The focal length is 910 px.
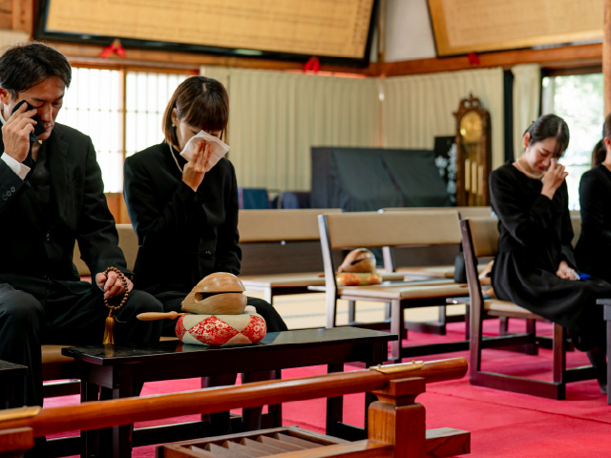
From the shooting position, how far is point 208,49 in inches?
444

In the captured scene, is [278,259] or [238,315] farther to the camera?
[278,259]

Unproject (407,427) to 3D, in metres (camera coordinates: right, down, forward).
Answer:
(0.23, 0.45, 2.07)

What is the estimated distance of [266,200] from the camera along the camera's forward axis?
36.6ft

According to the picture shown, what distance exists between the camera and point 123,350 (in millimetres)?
2410

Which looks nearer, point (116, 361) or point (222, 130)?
point (116, 361)

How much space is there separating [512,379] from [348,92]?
8.71m

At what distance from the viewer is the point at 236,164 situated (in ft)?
38.1

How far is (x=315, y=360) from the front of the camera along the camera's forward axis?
2652 mm

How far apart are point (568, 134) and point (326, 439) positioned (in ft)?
8.35

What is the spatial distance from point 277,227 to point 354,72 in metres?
7.53

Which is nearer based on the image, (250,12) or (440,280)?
(440,280)

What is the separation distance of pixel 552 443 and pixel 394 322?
4.97 ft

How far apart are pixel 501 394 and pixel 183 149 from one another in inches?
78.7

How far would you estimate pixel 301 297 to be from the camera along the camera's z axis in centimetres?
866

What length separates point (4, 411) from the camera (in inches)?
61.2

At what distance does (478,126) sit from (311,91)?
2288 millimetres

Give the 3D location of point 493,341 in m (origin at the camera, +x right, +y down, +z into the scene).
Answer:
(0.98, 0.59, 4.75)

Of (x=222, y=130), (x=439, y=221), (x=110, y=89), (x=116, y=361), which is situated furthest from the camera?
(x=110, y=89)

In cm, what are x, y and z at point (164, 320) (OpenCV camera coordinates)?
(-45, 29, 293)

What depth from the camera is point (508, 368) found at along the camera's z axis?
4.86 meters

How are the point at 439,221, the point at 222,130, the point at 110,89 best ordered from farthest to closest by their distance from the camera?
the point at 110,89 > the point at 439,221 > the point at 222,130

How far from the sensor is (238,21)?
1141 cm
